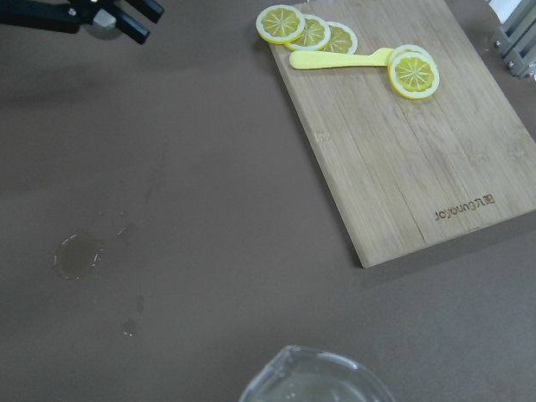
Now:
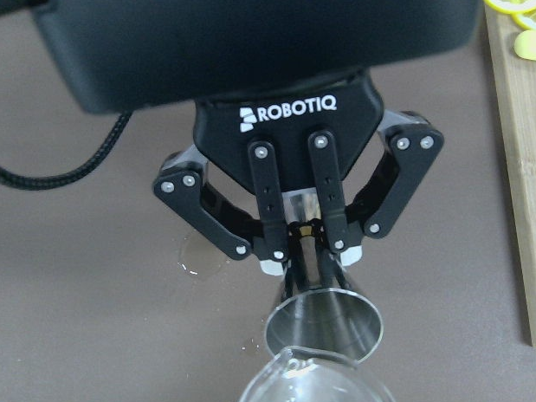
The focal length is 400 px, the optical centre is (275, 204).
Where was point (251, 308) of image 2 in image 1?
[125, 294]
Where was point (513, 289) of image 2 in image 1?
[337, 228]
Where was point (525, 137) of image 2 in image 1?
[313, 118]
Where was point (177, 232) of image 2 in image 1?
[49, 245]
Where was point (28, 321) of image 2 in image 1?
out of view
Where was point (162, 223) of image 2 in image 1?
[35, 240]
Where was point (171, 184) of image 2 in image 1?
moved
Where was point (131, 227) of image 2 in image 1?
[5, 249]
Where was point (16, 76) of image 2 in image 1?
out of view
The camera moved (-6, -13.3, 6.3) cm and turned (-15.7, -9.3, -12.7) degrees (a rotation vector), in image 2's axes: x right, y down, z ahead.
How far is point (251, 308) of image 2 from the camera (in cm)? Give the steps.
Same point in image 1: (125, 294)
Lens distortion: small
With the camera's turn undone = (125, 294) rotated by (15.7, 9.3, 12.7) degrees = (193, 156)
Disparity in y = 156 - 308 = -152 px
Pixels from centre = 156 - 204 = -48 px
Depth = (focal length × move down - pixels from centre × move ahead) / disparity = (400 × (-13.3) - (-48) × 6.3) / (-152) = (-5320 - (-302.4)) / (-152) = -5017.6 / (-152) = 33.0 cm
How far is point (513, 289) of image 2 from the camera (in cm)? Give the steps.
Same point in image 1: (337, 228)
Lens distortion: small
With the camera's turn undone = (337, 228) rotated by (15.7, 9.3, 12.7) degrees = (413, 138)
Disparity in y = 138 - 289 = -151 px
Pixels from centre = 138 - 204 = -66 px
Depth = (focal length × move down - pixels from centre × move ahead) / disparity = (400 × (-13.3) - (-66) × 6.3) / (-151) = (-5320 - (-415.8)) / (-151) = -4904.2 / (-151) = 32.5 cm
